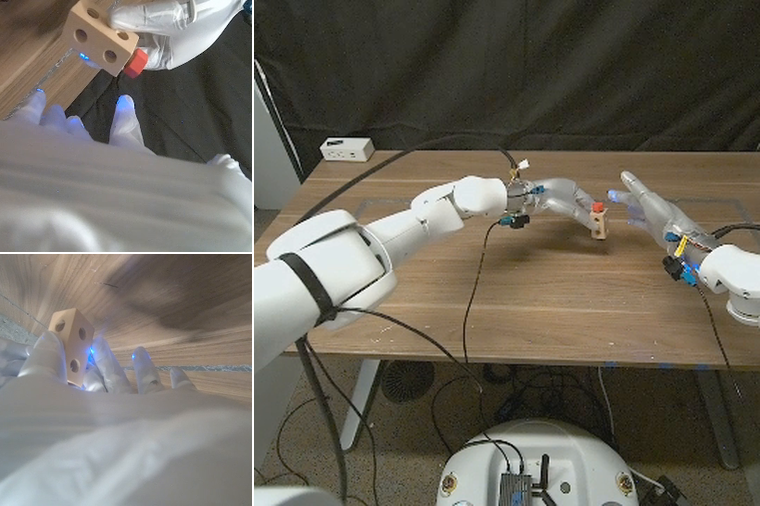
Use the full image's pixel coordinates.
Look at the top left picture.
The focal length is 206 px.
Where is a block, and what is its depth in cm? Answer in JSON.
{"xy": [103, 37], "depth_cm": 19.0}
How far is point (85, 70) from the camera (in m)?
0.560
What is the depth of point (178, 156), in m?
0.666
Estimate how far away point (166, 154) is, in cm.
66.2
